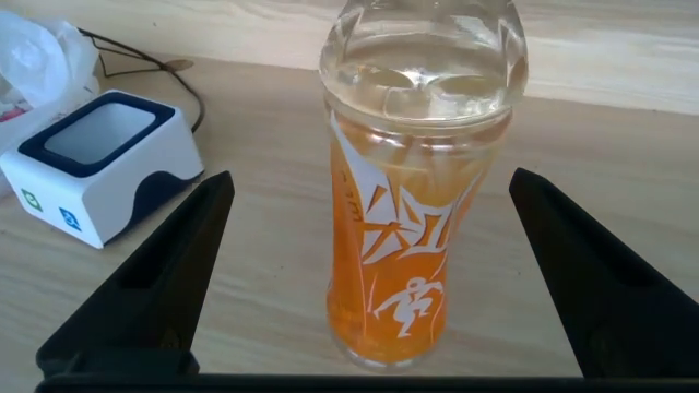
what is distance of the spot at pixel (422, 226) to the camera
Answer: ~12.7 cm
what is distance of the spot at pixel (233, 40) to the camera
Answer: ~53.5 cm
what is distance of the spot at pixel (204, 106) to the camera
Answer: ~45.0 cm
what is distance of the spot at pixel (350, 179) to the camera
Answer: ~11.9 cm
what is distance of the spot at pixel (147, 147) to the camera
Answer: ~27.6 cm
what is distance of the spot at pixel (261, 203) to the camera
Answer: ~31.1 cm
